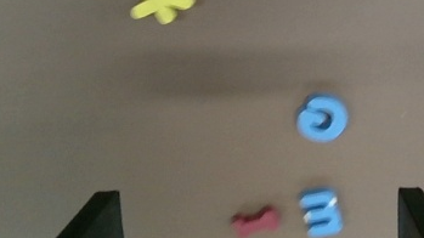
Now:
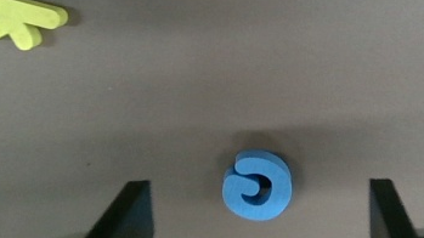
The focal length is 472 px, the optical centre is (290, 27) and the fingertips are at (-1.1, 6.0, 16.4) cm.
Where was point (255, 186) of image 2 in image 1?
[320, 118]
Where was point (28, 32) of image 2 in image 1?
[167, 11]
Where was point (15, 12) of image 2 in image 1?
out of view
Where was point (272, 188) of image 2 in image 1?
[333, 120]
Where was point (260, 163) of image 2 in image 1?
[325, 103]
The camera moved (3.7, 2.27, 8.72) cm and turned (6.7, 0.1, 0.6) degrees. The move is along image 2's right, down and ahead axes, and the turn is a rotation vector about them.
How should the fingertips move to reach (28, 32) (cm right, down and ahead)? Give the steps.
In image 1: (167, 11)
Lens distortion: small
Without the rotation = (167, 11) rotated by (-6.7, -0.1, -0.6) degrees = (166, 68)
Shift in x = 166 - 28 = 138 px
Pixels from centre = 166 - 290 = -124 px
Depth = (focal length * move right - pixels from centre * move ahead) / shift = (472 * 3.7 - (-124) * 8.72) / 138 = (1746.4 - (-1081.28)) / 138 = 2827.68 / 138 = 20.5 cm
Right of the camera = (x - centre x) * depth / focal length = (28 - 290) * 20.5 / 472 = -11.4 cm
Down from the camera = (y - centre y) * depth / focal length = (32 - 27) * 20.5 / 472 = 0.2 cm
From the fingertips = (right, down, depth) - fingertips = (-11.4, 0.2, 20.5) - (-1.1, 6.0, 16.4) = (-10.3, -5.8, 4.1) cm
Would closing now pinch that exact spot? no
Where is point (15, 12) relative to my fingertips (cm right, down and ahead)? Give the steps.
In image 1: out of view, so can't triangulate
Depth by eye: about 19.6 cm
Right of the camera: about -11.6 cm
Down from the camera: about -0.6 cm
From the fingertips = (right, down, depth) - fingertips = (-11.6, -0.6, 19.6) - (-1.1, 6.0, 16.4) = (-10.5, -6.6, 3.2) cm
Would closing now pinch that exact spot? no
